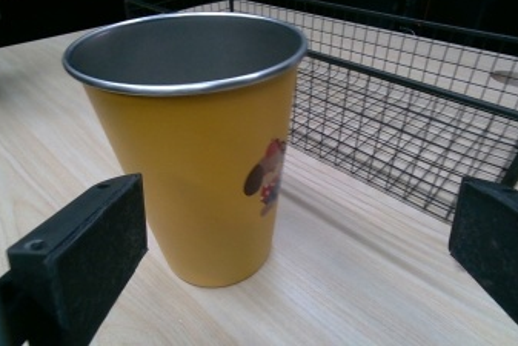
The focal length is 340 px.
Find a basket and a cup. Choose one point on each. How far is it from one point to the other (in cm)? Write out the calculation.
Basket: pixel (461, 122), depth: about 29.2 cm
Cup: pixel (186, 74), depth: about 16.4 cm
Gap in the image plane: about 21.2 cm
Depth gap = 29.2 - 16.4 = 12.8 cm
Distance = sqrt(gap in the image plane^2 + depth gap^2) = sqrt(21.2^2 + 12.8^2) = 24.8 cm
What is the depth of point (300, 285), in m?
0.166
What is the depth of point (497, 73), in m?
0.388
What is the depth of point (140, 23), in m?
0.149
